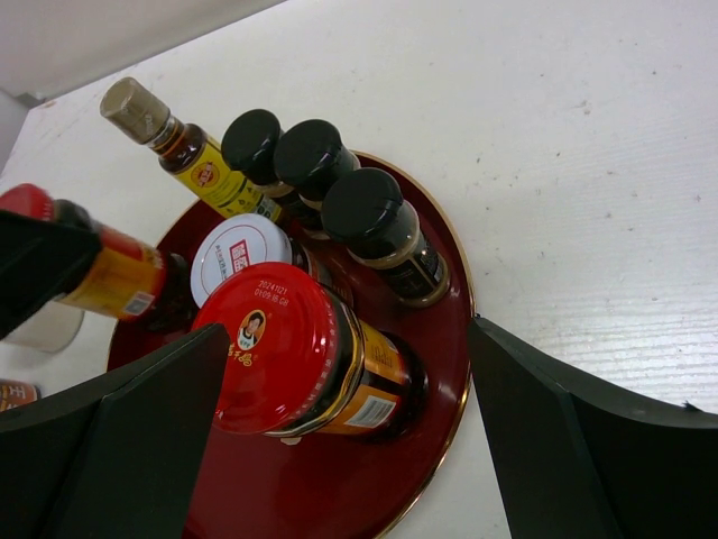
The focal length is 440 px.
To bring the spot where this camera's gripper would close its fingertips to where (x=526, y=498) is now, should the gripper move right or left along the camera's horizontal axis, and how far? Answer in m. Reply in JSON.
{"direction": "right", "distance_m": 0.042}

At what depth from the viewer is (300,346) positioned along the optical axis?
0.508 feet

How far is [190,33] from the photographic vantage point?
584mm

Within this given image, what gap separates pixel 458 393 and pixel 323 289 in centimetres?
12.7

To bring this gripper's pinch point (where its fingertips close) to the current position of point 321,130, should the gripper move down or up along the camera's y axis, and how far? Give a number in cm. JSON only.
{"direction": "up", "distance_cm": 9.5}

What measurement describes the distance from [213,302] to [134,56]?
0.621 meters

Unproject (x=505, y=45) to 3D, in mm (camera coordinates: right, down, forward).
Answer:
(113, -179, 343)

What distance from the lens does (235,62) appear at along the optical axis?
49.3cm

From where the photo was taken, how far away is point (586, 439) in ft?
0.233

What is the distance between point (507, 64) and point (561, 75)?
4.3 centimetres

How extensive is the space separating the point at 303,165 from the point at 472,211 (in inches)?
5.06

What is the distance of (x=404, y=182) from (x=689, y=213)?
6.63 inches

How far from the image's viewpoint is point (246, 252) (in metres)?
0.238

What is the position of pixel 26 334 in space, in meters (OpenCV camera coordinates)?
(-0.307, 0.056, 0.399)

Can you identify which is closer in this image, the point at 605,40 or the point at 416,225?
the point at 416,225

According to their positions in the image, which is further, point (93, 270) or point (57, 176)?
point (57, 176)

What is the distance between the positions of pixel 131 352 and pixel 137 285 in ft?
0.345

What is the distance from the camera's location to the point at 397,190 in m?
0.203

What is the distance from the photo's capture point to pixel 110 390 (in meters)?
0.088

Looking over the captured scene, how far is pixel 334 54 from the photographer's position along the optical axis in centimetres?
42.5

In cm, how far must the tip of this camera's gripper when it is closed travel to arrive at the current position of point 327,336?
1.0

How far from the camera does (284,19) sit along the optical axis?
484mm

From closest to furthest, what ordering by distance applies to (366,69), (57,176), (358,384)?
1. (358,384)
2. (366,69)
3. (57,176)

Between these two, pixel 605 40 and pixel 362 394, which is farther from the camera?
pixel 605 40

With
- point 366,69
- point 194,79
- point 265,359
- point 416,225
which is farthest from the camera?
point 194,79

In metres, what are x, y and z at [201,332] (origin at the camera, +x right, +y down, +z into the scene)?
(-0.048, 0.018, 0.132)

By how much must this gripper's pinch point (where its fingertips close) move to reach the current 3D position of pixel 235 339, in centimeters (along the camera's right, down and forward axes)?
(-4.3, 0.6, 1.9)
